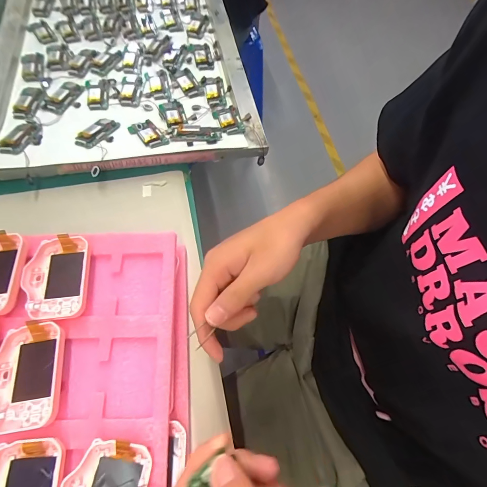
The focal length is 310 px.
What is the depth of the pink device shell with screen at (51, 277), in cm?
30.9
